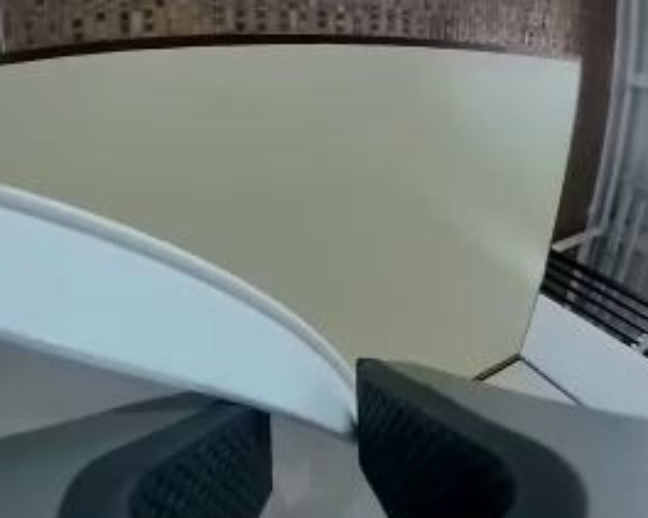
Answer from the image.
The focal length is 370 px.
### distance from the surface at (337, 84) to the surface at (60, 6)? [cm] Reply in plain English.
The actual distance between the surface at (337, 84) and the surface at (60, 6) is close to 174.8 centimeters.

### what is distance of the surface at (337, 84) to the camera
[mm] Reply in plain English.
The surface at (337, 84) appears at a camera distance of 501 millimeters.

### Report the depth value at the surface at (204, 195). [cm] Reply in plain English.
The range from the camera to the surface at (204, 195) is 50.0 centimeters.

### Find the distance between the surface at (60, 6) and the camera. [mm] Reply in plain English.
The surface at (60, 6) is at a depth of 1268 millimeters.

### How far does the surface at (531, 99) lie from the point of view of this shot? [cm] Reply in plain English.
From the viewpoint of this photo, the surface at (531, 99) is 67.5 centimeters away.

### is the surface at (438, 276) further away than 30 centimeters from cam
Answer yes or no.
yes

